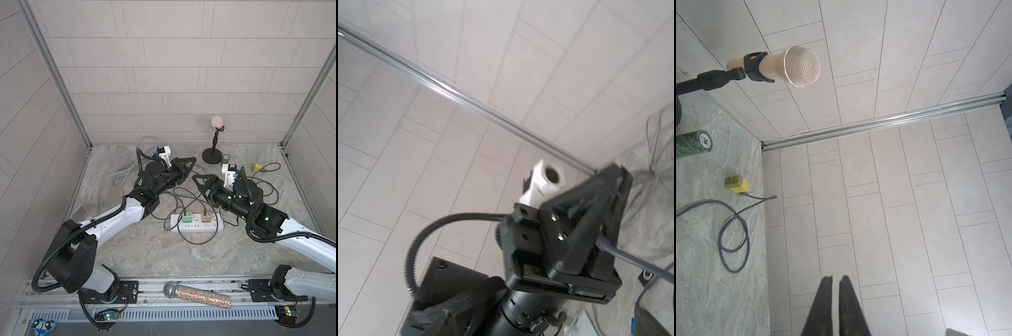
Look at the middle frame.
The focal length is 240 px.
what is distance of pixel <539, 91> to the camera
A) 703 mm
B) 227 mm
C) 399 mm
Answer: A
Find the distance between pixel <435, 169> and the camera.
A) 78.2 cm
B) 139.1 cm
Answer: A
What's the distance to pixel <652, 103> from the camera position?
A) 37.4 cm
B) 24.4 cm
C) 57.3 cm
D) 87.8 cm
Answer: C
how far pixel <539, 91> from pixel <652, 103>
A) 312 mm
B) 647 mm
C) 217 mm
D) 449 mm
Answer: A
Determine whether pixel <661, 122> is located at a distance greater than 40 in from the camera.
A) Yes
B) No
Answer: B
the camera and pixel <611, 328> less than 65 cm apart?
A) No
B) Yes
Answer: B
